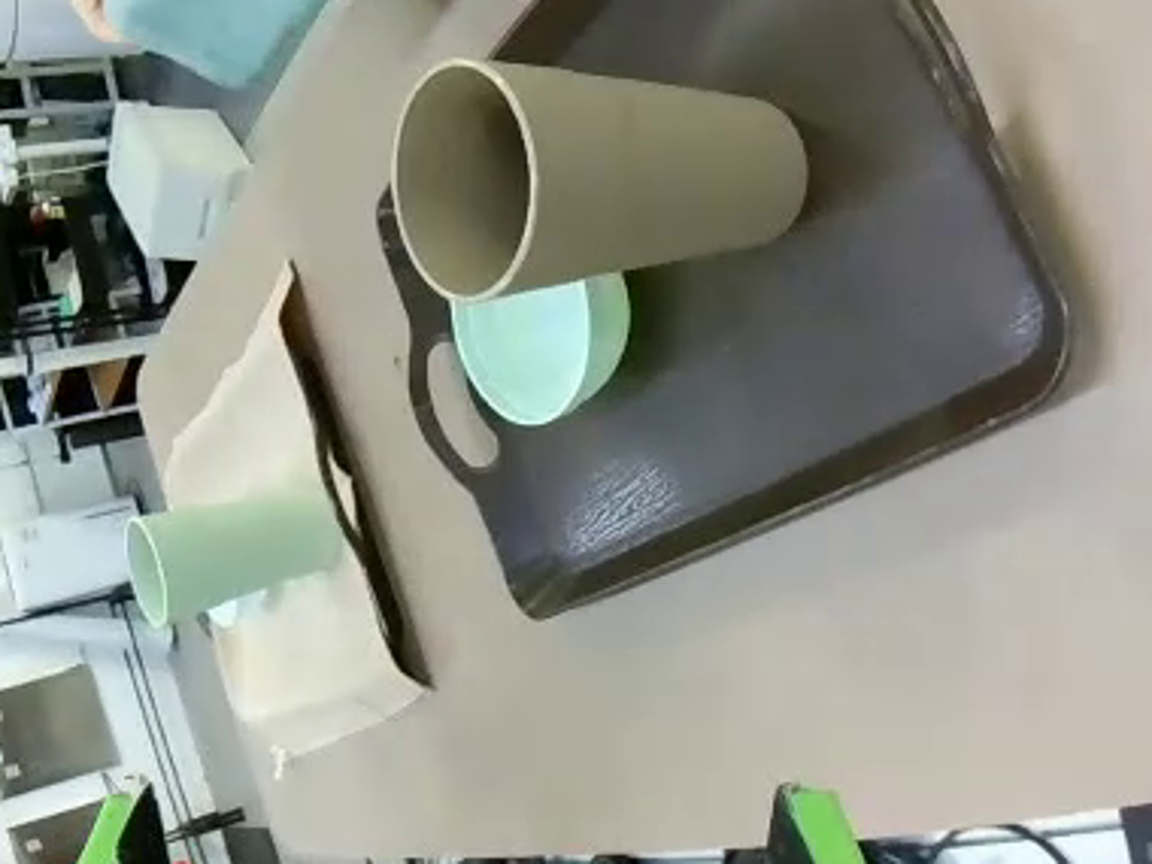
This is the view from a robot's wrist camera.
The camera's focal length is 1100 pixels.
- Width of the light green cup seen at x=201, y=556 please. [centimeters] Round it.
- It measures about 7 cm.
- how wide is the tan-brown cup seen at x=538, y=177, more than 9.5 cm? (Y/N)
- N
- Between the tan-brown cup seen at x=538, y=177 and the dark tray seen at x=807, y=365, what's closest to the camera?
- The tan-brown cup is in front.
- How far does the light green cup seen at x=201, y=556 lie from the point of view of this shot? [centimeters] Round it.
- I'd say 79 cm.
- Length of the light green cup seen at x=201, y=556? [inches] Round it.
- 6 in end to end.
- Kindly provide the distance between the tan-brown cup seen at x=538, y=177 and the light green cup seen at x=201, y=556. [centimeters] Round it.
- Just about 52 cm.
